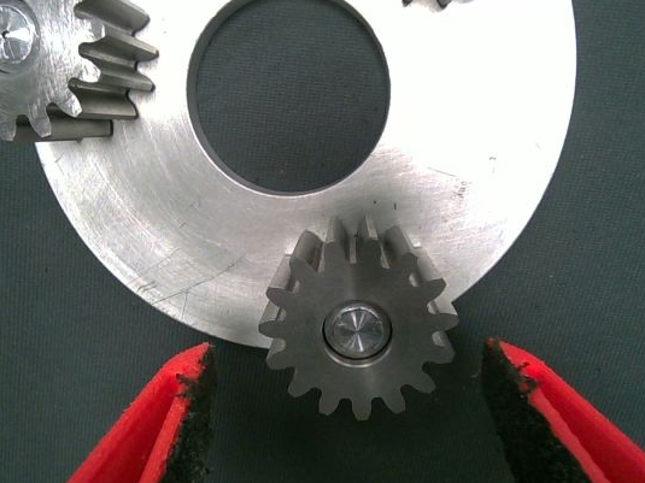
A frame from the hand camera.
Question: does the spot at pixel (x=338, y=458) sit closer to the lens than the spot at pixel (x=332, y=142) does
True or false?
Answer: False

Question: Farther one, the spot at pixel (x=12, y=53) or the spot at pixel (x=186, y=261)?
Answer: That would be the spot at pixel (x=186, y=261).

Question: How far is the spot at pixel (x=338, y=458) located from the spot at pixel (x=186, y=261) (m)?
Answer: About 0.079 m.

